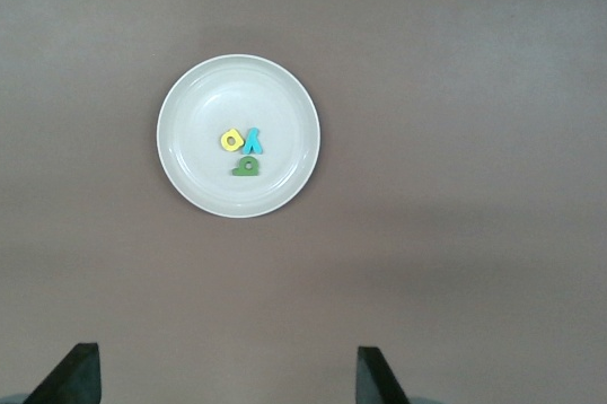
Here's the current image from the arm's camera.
The approach depth from the fingertips to the beige plate at (238, 94) is about 392 millimeters.
To face the beige plate at (238, 94) head-on, the arm should shift in its camera frame up.
